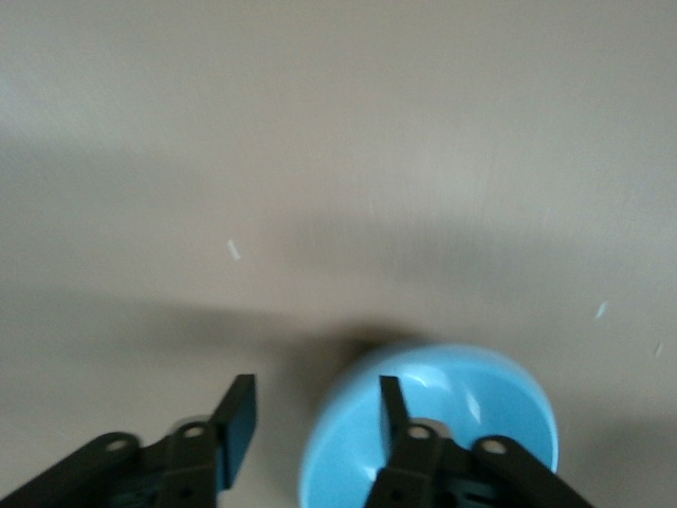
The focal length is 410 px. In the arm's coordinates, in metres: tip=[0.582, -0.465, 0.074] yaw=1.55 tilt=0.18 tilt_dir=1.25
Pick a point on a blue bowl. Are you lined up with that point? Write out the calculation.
Blue bowl: at (467, 386)
Where the gripper would land: (302, 352)
Error right in the image: about 0.088 m
Error up in the image: about -0.020 m
Image right, in the arm's axes = (cos(yaw), sin(yaw)) = (cos(1.55), sin(1.55)) = (0.021, 1.000)
Image up, in the arm's axes = (-sin(yaw), cos(yaw)) = (-1.000, 0.021)
Move = error right * image right + error up * image up = 0.088 * (0.021, 1.000) + (-0.020) * (-1.000, 0.021) = (0.022, 0.088) m
Goal = tip + move = (0.582, -0.465) + (0.022, 0.088) = (0.604, -0.377) m
Length of the move = sqrt(0.022^2 + 0.088^2) = 0.091 m
Lined up (within 0.02 m)? 0.091 >= 0.02, so no
